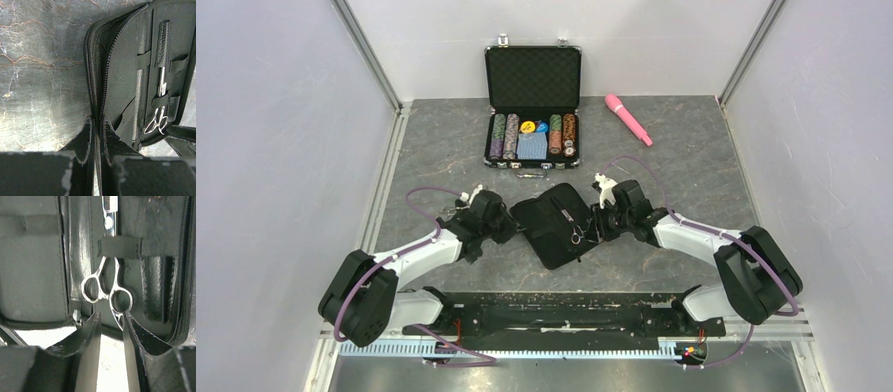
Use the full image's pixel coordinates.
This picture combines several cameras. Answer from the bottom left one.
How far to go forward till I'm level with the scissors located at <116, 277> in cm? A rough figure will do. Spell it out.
three centimetres
